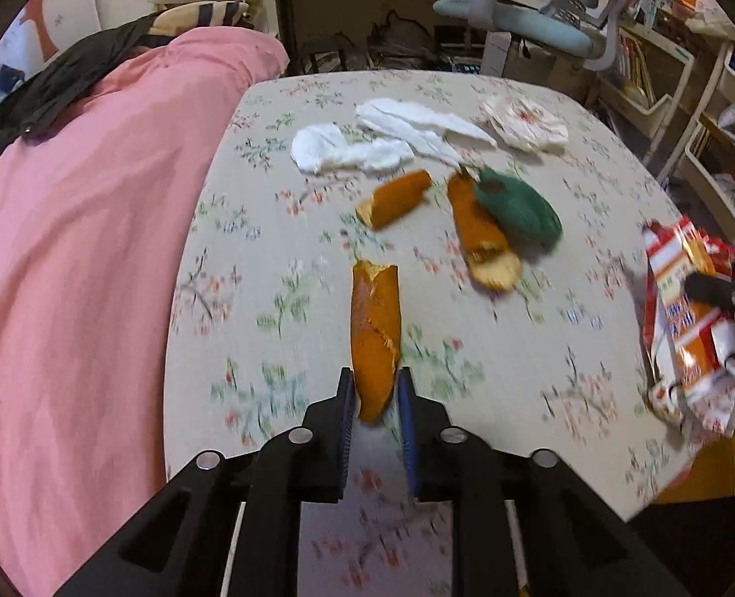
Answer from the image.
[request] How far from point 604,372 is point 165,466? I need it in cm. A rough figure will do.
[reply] Somewhere around 22 cm.
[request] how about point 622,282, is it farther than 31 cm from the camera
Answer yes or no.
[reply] No
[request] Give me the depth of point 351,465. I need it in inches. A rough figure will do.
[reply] Roughly 4 in.
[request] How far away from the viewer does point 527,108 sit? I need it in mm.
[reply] It's 216 mm away.
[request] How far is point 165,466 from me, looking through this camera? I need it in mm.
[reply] It's about 98 mm away.
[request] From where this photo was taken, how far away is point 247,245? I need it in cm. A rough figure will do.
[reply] Somewhere near 16 cm.
